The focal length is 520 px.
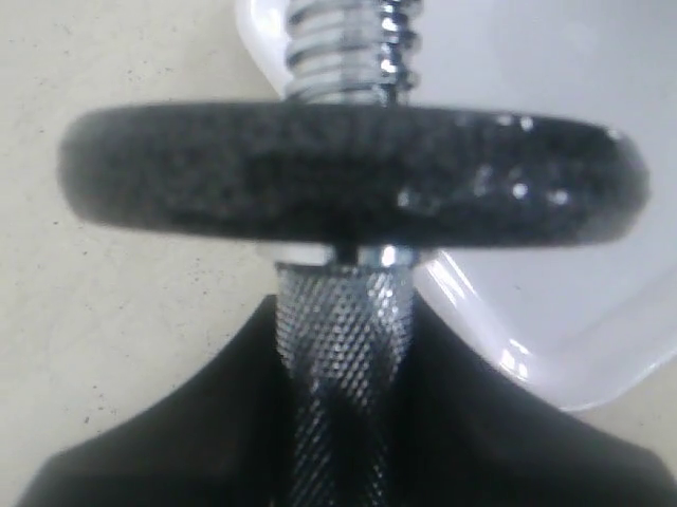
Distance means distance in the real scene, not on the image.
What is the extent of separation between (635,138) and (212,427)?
0.19m

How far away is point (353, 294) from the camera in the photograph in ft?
0.29

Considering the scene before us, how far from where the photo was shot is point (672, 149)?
197 mm

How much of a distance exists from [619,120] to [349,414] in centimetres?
16.9

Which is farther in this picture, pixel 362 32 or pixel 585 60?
pixel 585 60

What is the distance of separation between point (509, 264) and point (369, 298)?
0.11 metres

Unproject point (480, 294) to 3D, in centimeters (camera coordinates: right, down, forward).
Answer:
(5.1, 2.3, 18.4)

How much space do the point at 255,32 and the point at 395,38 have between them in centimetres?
14.4

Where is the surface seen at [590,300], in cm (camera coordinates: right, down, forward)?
(8.8, 2.4, 18.2)

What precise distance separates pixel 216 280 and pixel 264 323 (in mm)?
96

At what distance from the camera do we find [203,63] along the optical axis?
0.22 meters

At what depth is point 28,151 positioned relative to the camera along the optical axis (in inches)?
8.65

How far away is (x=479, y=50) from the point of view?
0.21 m

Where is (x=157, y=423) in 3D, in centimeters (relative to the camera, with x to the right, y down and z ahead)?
(-2.5, 2.7, 7.2)

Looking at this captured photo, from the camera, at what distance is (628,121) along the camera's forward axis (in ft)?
0.66

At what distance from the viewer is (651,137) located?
0.651 ft

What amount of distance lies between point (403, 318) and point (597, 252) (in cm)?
12.2

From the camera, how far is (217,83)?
21.7 centimetres

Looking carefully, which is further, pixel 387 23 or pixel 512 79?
pixel 512 79

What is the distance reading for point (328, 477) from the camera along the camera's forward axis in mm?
92
